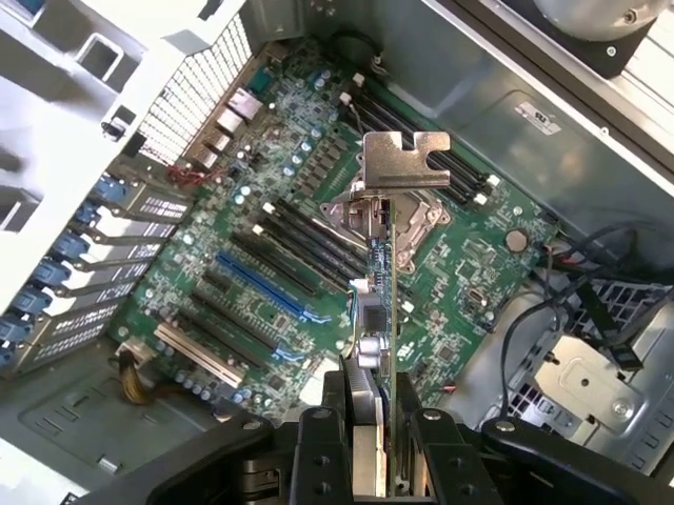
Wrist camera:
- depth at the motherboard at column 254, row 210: 36.5 centimeters
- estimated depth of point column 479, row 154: 36.9 centimeters
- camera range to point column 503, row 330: 39.3 centimeters
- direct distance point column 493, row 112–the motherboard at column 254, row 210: 20.7 centimeters
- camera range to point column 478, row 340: 38.4 centimeters
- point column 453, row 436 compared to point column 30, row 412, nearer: Point column 453, row 436
